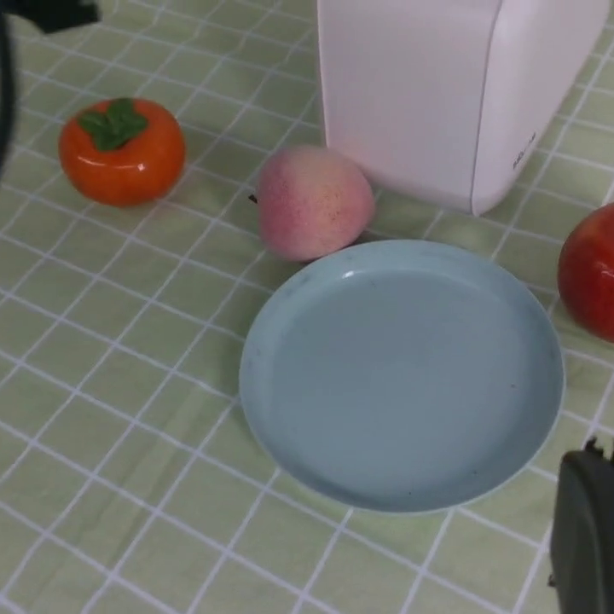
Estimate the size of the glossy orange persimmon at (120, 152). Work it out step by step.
Physical size ≈ 8.9 cm
Edges: (59, 152), (185, 152)
Apparent size = 185 − 59 = 126 px
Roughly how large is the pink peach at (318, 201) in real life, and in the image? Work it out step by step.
Physical size ≈ 7.4 cm
Edges: (259, 208), (373, 195)
Apparent size = √((373 − 259)² + (208 − 195)²) = 115 px
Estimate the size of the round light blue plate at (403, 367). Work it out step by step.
Physical size ≈ 18.6 cm
Edges: (240, 376), (564, 376)
Apparent size = 564 − 240 = 324 px
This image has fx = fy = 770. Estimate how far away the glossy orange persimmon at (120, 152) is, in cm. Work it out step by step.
Distance from the camera = focal length × physical size ÷ apparent size = 770 × 8.9 ÷ 126 = 54.4 cm
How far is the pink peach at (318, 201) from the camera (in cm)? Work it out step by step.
Distance from the camera = focal length × physical size ÷ apparent size = 770 × 7.4 ÷ 115 = 49.5 cm
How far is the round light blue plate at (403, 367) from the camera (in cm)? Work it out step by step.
Distance from the camera = focal length × physical size ÷ apparent size = 770 × 18.6 ÷ 324 = 44.2 cm
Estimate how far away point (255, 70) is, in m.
0.67
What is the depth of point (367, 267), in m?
0.51
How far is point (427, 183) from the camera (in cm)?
49.8
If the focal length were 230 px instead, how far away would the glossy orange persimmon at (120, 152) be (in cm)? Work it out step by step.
Distance from the camera = focal length × physical size ÷ apparent size = 230 × 8.9 ÷ 126 = 16.2 cm
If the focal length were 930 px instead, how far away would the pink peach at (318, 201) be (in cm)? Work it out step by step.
Distance from the camera = focal length × physical size ÷ apparent size = 930 × 7.4 ÷ 115 = 59.8 cm
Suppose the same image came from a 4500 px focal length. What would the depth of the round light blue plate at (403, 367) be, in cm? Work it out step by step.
Distance from the camera = focal length × physical size ÷ apparent size = 4500 × 18.6 ÷ 324 = 258.3 cm
